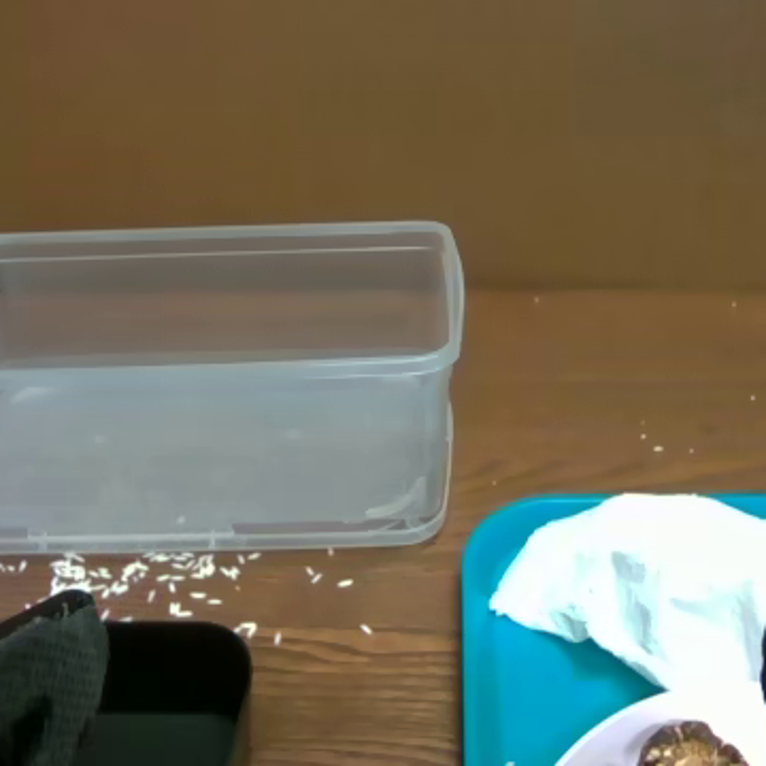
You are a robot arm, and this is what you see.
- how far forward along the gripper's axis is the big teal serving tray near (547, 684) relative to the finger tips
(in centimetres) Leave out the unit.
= 11.9
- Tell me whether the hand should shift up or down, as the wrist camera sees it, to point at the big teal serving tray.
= down
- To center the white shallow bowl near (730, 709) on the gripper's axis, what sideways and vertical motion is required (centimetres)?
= right by 10.2 / down by 13.5
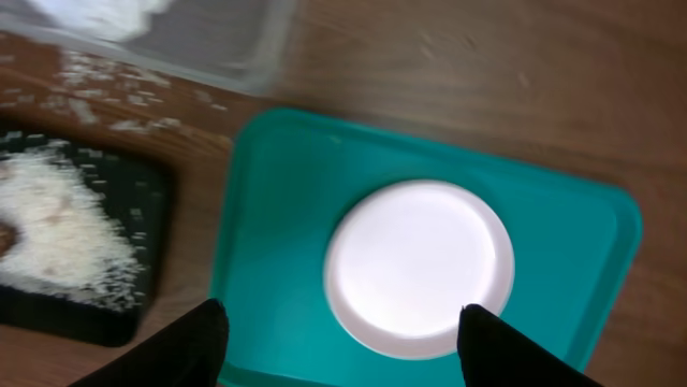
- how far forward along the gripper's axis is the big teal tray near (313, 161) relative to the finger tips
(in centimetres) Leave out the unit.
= 24.4
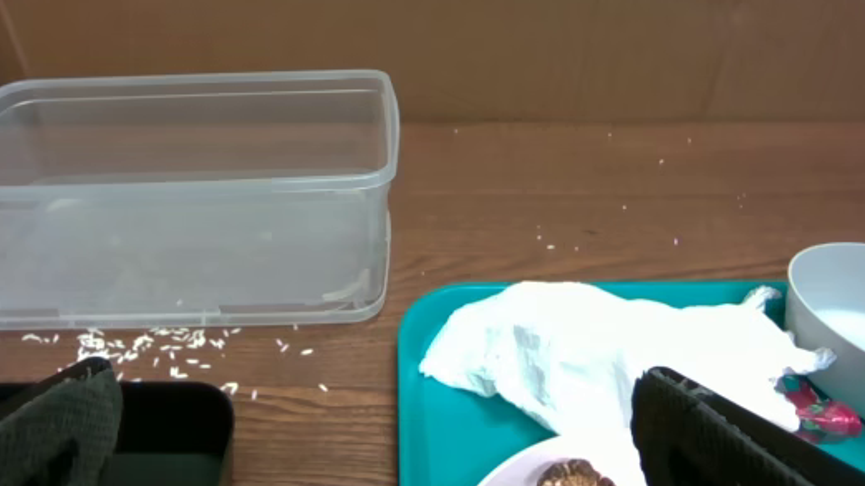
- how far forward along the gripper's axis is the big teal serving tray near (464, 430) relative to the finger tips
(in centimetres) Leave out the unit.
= 11.9
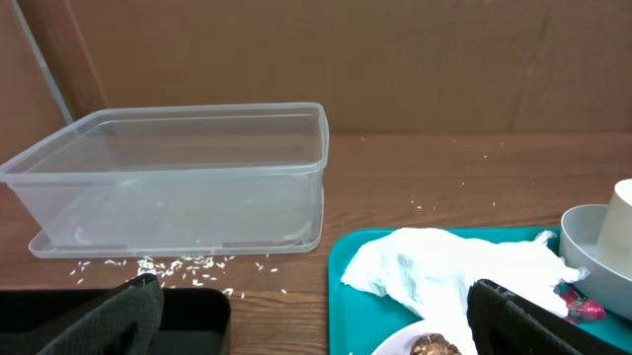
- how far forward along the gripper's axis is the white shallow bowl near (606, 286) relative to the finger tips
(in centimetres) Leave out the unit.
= 11.8
